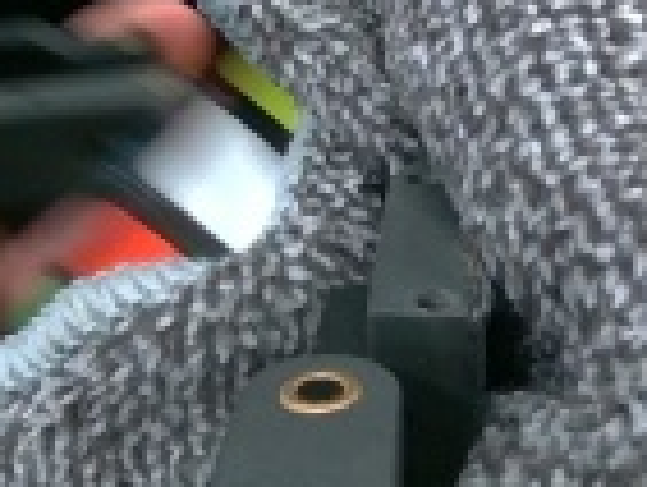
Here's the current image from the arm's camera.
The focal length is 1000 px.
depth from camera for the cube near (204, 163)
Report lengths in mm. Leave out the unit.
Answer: 187
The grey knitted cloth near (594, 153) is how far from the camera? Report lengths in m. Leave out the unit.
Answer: 0.075
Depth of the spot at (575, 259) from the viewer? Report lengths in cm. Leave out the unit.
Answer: 7.4
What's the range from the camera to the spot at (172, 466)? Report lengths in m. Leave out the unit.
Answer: 0.087
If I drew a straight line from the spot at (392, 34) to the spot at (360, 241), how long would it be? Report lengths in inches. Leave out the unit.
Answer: 0.8
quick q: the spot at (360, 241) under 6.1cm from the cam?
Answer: no
